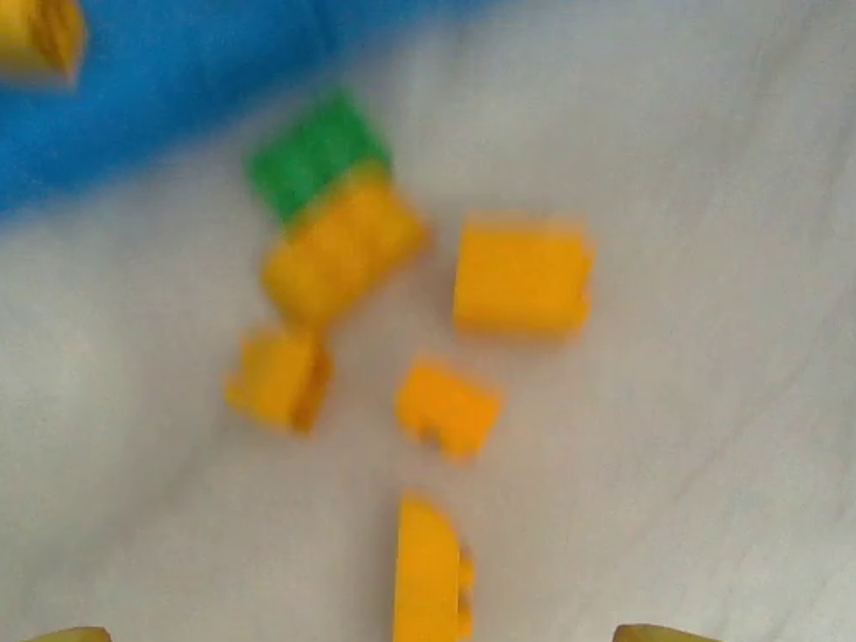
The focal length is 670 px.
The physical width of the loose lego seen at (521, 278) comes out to 4 cm.
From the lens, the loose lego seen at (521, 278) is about 21 cm away.
